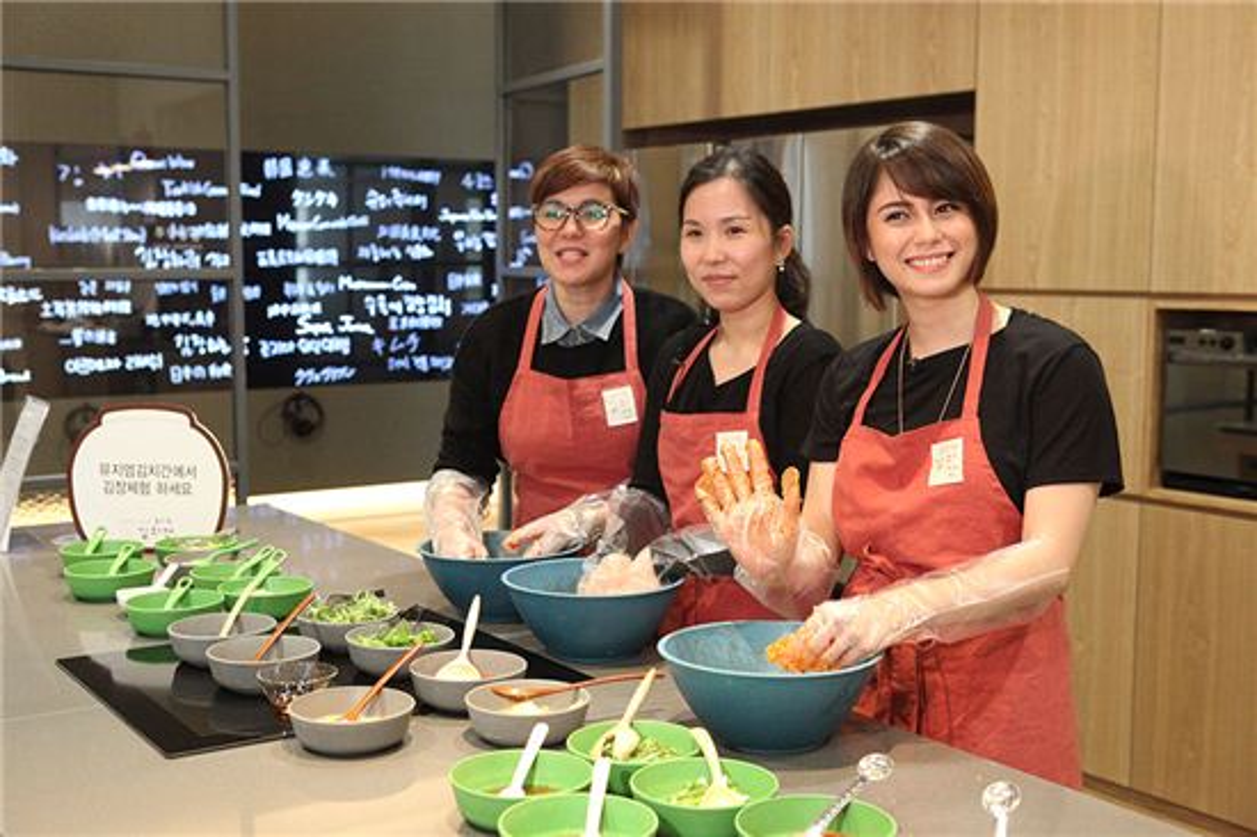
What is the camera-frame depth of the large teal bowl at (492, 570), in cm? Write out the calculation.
Edge pixels: (418, 550), (576, 554)
Physical size parallel to the image plane ~ 25.1 cm
Size in the image = sqrt((576 - 418)**2 + (554 - 550)**2) = 158 px
Focal length ~ 1370 px
Depth = focal length * physical size / size in the image = 1370 * 25.1 / 158 = 217.6 cm
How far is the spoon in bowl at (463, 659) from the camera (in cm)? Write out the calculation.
Edge pixels: (475, 595), (475, 680)
Physical size parallel to the image plane ~ 10.9 cm
Size in the image = 680 - 595 = 85 px
Depth = focal length * physical size / size in the image = 1370 * 10.9 / 85 = 175.7 cm
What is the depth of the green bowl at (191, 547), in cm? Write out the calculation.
Edge pixels: (154, 548), (239, 542)
Physical size parallel to the image plane ~ 15.5 cm
Size in the image = sqrt((239 - 154)**2 + (548 - 542)**2) = 85 px
Depth = focal length * physical size / size in the image = 1370 * 15.5 / 85 = 249.8 cm
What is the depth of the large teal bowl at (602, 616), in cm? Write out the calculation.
Edge pixels: (502, 580), (664, 620)
Physical size parallel to the image plane ~ 23.3 cm
Size in the image = sqrt((664 - 502)**2 + (620 - 580)**2) = 167 px
Depth = focal length * physical size / size in the image = 1370 * 23.3 / 167 = 191.1 cm
